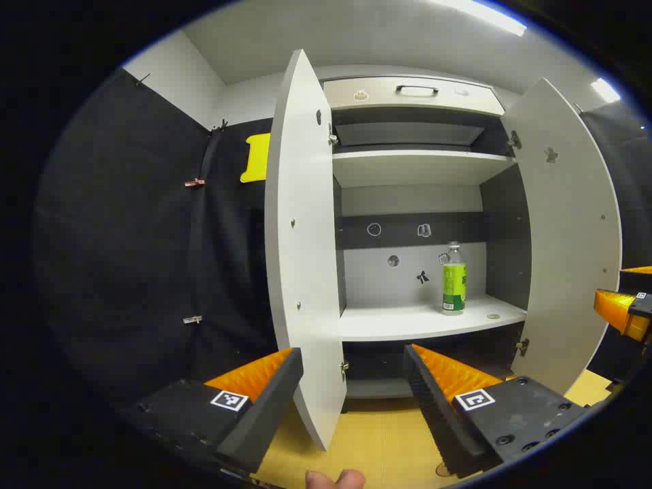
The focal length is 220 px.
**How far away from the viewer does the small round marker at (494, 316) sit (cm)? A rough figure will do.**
39

